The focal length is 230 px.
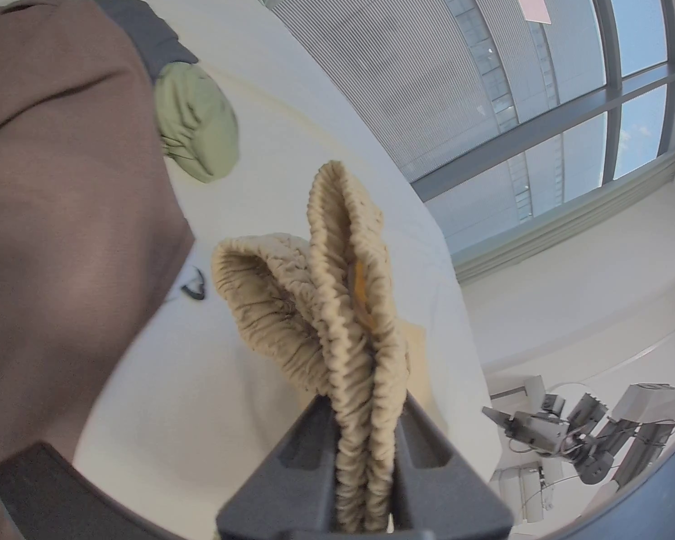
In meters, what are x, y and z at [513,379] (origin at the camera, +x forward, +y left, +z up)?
(1.801, -1.683, -1.096)

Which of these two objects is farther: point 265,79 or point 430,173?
point 430,173

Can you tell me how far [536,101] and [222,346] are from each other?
1839 millimetres

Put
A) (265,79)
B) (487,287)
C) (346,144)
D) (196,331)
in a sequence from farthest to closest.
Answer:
1. (487,287)
2. (346,144)
3. (265,79)
4. (196,331)

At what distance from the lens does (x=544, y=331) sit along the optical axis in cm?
145.9

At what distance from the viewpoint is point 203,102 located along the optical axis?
0.559 ft

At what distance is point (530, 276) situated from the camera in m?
1.657

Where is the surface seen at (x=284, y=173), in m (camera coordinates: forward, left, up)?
(0.301, 0.074, 0.129)

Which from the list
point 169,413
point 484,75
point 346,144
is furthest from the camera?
point 484,75

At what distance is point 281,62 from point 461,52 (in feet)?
3.433

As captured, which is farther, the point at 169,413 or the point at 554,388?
the point at 554,388

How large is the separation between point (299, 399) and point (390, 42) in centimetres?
140.7

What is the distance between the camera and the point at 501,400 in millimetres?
1816

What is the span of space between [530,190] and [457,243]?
0.712 metres

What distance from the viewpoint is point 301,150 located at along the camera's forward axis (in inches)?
14.16

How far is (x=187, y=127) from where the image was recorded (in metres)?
0.167

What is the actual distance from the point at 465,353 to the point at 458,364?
0.556 feet

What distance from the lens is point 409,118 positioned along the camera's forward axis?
115.5 centimetres

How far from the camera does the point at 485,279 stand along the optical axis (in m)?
1.933

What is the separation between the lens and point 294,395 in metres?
0.196

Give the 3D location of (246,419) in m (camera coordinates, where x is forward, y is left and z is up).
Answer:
(0.155, 0.070, -0.112)

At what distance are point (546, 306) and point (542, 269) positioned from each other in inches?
13.21

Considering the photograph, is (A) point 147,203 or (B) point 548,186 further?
(B) point 548,186
